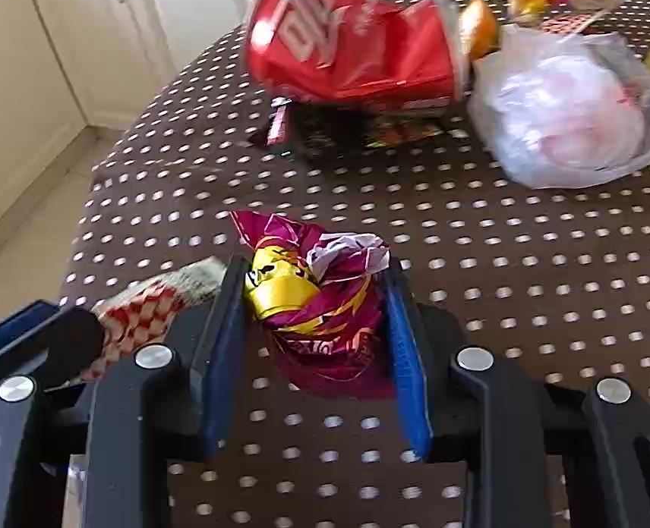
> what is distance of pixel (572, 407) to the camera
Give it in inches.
approx. 3.0in
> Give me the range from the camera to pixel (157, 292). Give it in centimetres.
approx. 14.7cm
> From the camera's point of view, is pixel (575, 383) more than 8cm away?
yes
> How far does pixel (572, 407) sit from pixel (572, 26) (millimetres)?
approx. 259mm
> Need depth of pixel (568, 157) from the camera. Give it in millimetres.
approx. 161mm
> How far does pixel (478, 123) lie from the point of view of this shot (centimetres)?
approx. 19.3cm
